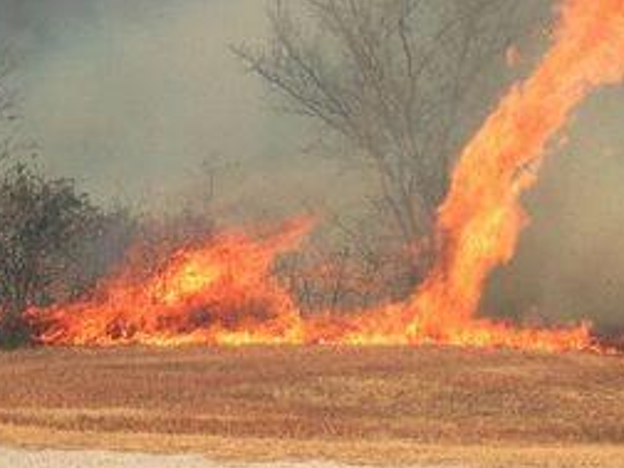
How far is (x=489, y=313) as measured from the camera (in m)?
39.5

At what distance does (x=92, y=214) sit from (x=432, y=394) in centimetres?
1806

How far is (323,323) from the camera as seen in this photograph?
37.1m

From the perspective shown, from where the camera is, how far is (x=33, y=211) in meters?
42.4

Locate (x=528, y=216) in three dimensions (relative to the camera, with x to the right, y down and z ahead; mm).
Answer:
(4240, -336, 42377)

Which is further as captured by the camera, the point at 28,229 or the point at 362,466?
the point at 28,229

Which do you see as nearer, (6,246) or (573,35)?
(573,35)

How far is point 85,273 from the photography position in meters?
42.8

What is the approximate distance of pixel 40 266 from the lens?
42238 mm

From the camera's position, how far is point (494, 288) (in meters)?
40.9

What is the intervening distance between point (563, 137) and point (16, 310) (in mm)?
10433

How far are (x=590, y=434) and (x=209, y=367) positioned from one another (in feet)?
26.4

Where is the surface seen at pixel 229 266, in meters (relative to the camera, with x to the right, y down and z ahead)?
(-1.51, 0.59, 39.97)

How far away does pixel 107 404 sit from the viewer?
2625 cm

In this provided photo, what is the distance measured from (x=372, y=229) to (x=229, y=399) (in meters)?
20.5

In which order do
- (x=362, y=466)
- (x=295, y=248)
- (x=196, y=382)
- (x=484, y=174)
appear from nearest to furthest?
(x=362, y=466), (x=196, y=382), (x=484, y=174), (x=295, y=248)

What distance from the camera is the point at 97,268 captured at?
1707 inches

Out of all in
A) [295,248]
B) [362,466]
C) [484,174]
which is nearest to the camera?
[362,466]

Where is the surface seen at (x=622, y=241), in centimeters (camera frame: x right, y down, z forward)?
(612, 15, 4254)

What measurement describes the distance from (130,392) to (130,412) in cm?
269

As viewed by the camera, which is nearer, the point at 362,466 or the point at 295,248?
the point at 362,466

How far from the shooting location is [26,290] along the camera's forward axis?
41.8m

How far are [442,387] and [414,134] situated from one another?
2001cm
